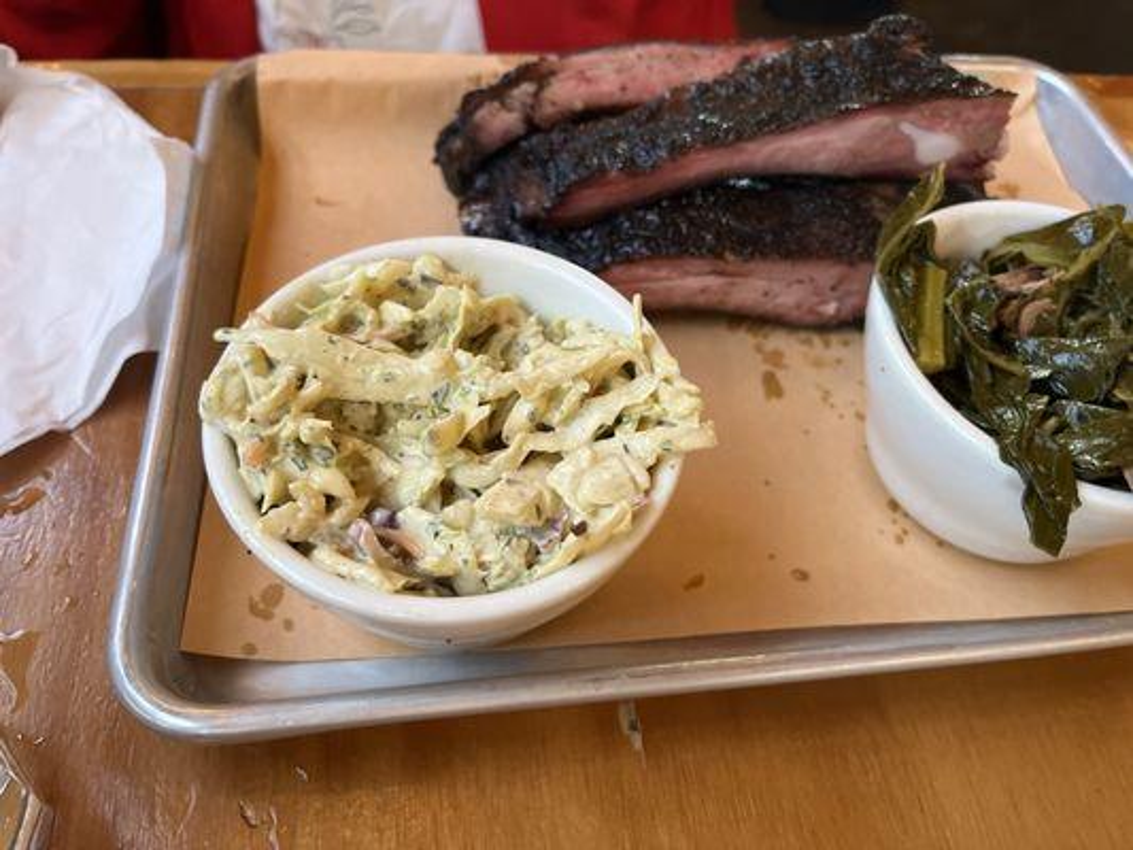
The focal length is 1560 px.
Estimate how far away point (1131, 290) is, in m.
0.372
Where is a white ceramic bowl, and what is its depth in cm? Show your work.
Location: (479, 610)
Endpoints: (381, 632), (543, 253)
Apparent size = √((543 - 381)² + (632 - 253)²) = 412 px
Real size ≈ 8.7 cm
Depth = focal length × real size / apparent size = 1560 × 8.7 / 412 = 32.9 cm
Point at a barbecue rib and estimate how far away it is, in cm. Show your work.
Location: (766, 130)
Endpoints: (472, 185), (1008, 92)
Apparent size = √((1008 - 472)² + (185 - 92)²) = 544 px
Real size ≈ 15.0 cm
Depth = focal length × real size / apparent size = 1560 × 15.0 / 544 = 43.0 cm
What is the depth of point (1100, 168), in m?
0.478
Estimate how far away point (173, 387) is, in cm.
39.1
